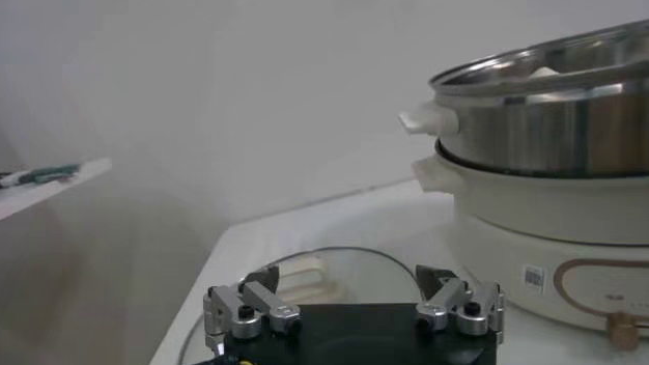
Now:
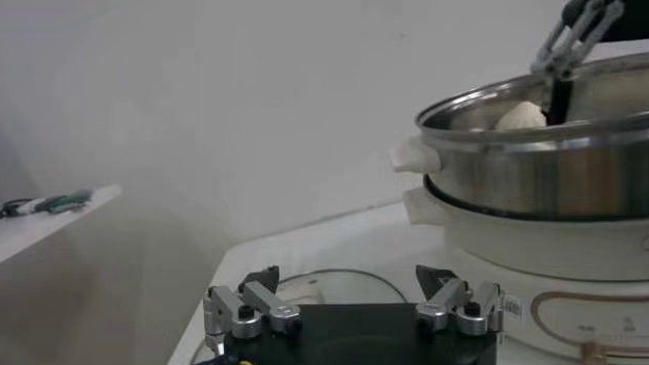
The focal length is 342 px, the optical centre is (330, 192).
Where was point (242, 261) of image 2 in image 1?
[239, 243]
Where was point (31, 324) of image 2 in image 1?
[19, 306]
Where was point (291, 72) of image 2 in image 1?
[293, 43]
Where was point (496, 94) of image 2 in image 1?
[512, 63]
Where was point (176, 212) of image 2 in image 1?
[171, 190]
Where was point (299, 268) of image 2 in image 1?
[300, 246]
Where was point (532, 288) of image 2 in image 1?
[556, 256]
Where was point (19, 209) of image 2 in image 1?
[1, 181]
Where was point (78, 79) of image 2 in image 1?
[66, 47]
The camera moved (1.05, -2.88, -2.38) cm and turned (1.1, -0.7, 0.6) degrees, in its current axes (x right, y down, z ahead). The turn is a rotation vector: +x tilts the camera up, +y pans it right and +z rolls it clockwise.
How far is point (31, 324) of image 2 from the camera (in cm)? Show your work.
Same point in image 1: (19, 306)
Lens distortion: small
Without the rotation = (19, 306) rotated by (-1.1, 0.7, -0.6) degrees = (26, 315)
Parallax in y = 315 − 324 = -9 px, too small to triangulate
Depth ≈ 76.9 cm
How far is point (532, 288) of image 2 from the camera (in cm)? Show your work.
Same point in image 1: (556, 256)
Lens distortion: small
Without the rotation = (556, 256) rotated by (-1.1, 0.7, -0.6) degrees = (564, 261)
Parallax in x = 564 − 532 = 32 px
Pixels from centre = 564 − 330 = 234 px
Depth = (focal length × move right − pixels from centre × move ahead) ÷ parallax = (342 × 1.05 − 234 × (-2.38)) ÷ 32 = (359.1 − (-556.92)) ÷ 32 = 916.02 ÷ 32 = 28.6 cm
